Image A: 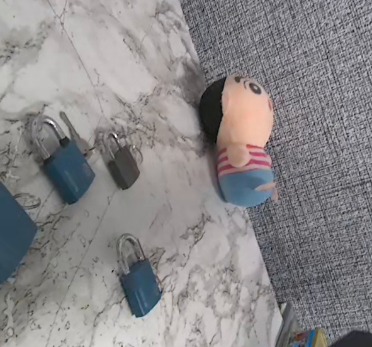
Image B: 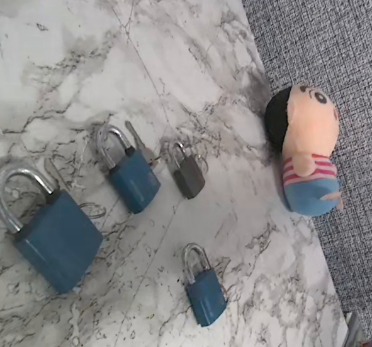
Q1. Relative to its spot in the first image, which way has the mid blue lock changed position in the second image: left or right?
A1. Right

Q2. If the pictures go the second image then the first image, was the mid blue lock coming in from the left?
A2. No

